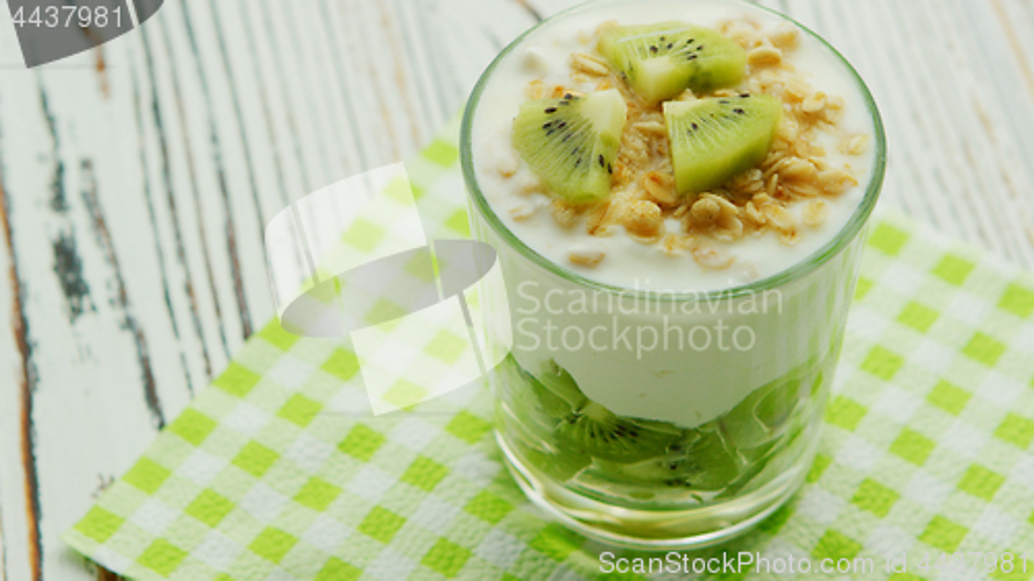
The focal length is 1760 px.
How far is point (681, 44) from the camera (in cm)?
34.1
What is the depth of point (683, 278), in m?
0.313
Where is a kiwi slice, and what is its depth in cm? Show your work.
Location: (673, 58)
Edges: (600, 52), (745, 65)
Apparent span = sqrt((745 - 600)^2 + (65 - 52)^2) = 146 px
Real span ≈ 2.8 cm
Depth = focal length * real span / apparent span = 1760 * 2.8 / 146 = 33.8 cm
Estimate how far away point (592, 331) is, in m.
0.324
